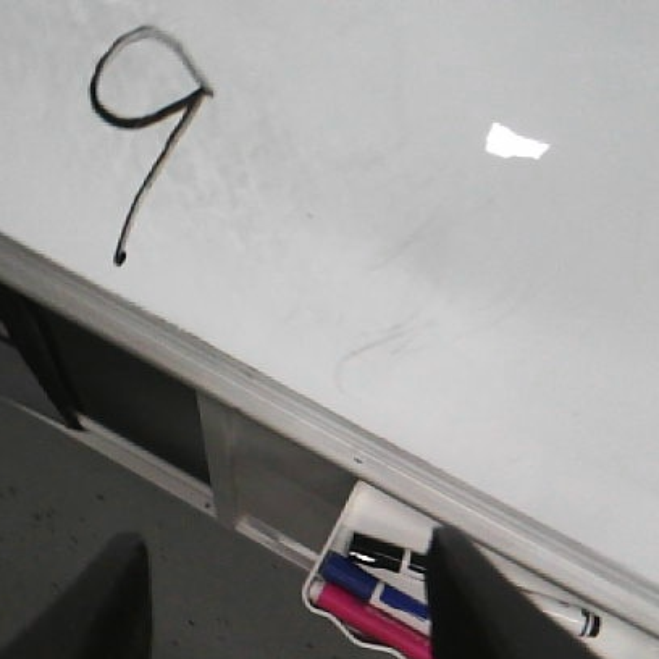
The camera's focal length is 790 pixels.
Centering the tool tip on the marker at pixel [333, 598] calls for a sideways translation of 2.7 cm right.
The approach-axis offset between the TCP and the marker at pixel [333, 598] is 27.2 cm.
